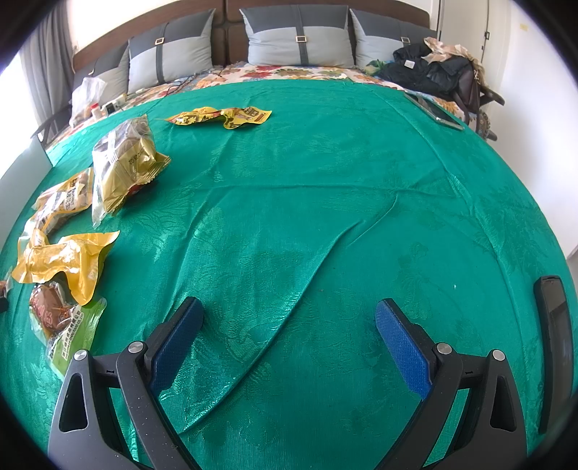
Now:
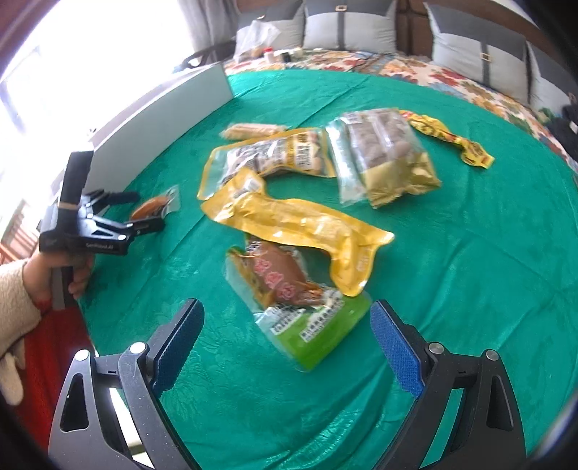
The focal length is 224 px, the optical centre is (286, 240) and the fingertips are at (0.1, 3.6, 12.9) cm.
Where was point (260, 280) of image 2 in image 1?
[37, 317]
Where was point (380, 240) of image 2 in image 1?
[106, 243]
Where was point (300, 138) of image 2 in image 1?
[72, 183]
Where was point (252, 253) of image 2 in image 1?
[32, 298]
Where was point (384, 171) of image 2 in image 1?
[109, 178]
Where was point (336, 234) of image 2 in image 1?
[74, 254]
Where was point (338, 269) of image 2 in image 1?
[76, 285]
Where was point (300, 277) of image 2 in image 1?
[59, 304]
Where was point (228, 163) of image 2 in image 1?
[31, 230]
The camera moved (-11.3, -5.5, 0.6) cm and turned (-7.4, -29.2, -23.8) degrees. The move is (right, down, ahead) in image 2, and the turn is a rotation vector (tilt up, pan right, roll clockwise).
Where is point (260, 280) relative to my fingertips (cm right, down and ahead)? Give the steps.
In image 1: (37, 317)
Lens distortion: too large to triangulate
Estimated depth: about 15.6 cm
Right of the camera = (x - centre x) * depth / focal length = (260 - 286) * 15.6 / 224 = -1.8 cm
Down from the camera = (y - centre y) * depth / focal length = (280 - 240) * 15.6 / 224 = 2.8 cm
From the fingertips = (right, down, depth) - fingertips = (-1.8, 2.8, 15.6) - (0.1, 3.6, 12.9) = (-1.9, -0.8, 2.7) cm
Would closing now pinch that exact spot? no
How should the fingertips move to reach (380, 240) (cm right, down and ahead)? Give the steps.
In image 1: (106, 243)
Lens distortion: too large to triangulate
Estimated depth: about 15.7 cm
Right of the camera: about 7.0 cm
Down from the camera: about 0.1 cm
From the fingertips = (right, down, depth) - fingertips = (7.0, 0.1, 15.7) - (0.1, 3.6, 12.9) = (6.9, -3.5, 2.8) cm
Would closing now pinch that exact spot? no
